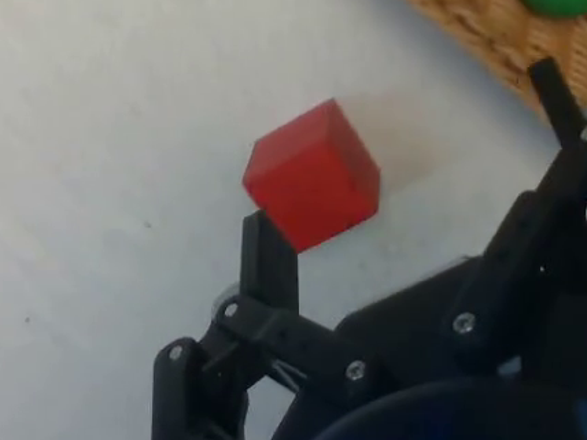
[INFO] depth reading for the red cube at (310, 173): 39.4 cm
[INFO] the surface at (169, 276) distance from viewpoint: 49.5 cm
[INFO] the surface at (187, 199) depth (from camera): 46.7 cm
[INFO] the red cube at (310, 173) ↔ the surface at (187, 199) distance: 10.0 cm
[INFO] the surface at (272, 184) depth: 39.9 cm
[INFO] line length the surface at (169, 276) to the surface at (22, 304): 9.8 cm
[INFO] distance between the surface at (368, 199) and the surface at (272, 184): 4.7 cm
